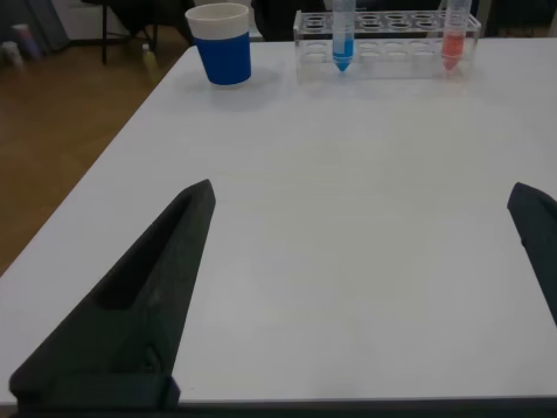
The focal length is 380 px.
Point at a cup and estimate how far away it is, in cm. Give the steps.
Location: (217, 21)
Edge pixels: (196, 45), (248, 44)
Apparent size = sqrt((248 - 196)^2 + (45 - 44)^2) = 52 px
Real size ≈ 6.4 cm
Depth = focal length * real size / apparent size = 380 * 6.4 / 52 = 46.8 cm
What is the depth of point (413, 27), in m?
0.532
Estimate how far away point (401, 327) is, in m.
0.244
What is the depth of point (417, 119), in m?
0.438
